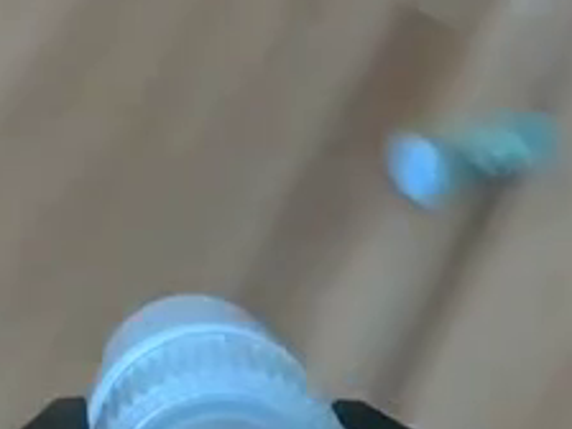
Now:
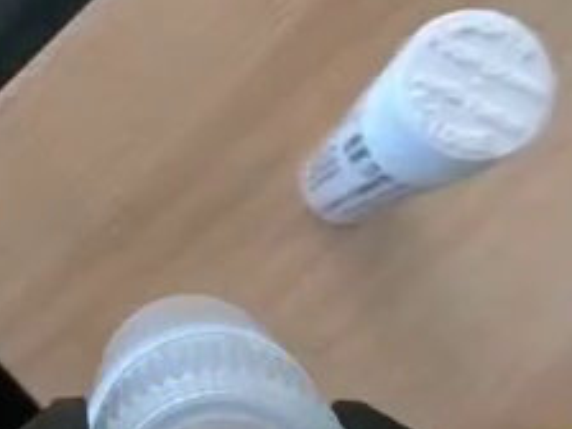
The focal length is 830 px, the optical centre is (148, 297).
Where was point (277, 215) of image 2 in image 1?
out of view
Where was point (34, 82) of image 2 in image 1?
out of view
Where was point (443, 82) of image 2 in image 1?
out of view
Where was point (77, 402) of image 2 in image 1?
on the gripper
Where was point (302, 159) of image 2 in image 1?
out of view
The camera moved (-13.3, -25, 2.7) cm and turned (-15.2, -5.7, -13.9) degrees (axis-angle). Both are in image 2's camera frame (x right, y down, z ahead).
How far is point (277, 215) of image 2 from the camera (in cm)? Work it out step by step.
Same point in image 1: out of view, so can't triangulate
Estimated depth ≈ 16.5 cm
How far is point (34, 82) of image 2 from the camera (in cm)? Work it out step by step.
Same point in image 1: out of view, so can't triangulate
Estimated depth ≈ 16.8 cm
